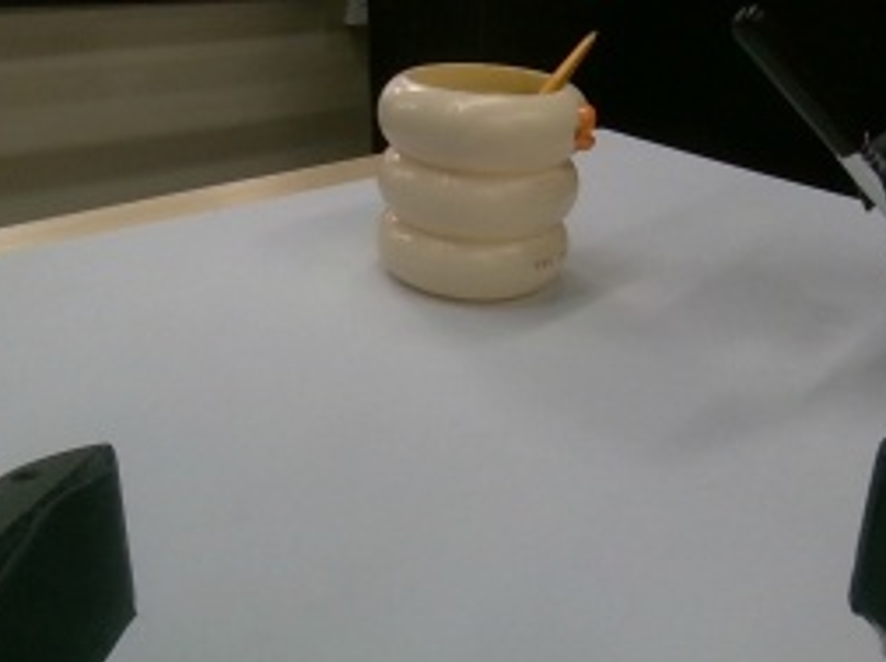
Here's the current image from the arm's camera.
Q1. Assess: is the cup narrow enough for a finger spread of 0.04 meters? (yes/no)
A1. No

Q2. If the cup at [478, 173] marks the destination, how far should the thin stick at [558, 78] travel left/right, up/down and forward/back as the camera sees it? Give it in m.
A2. Left 0.041 meters; down 0.053 meters; back 0.020 meters

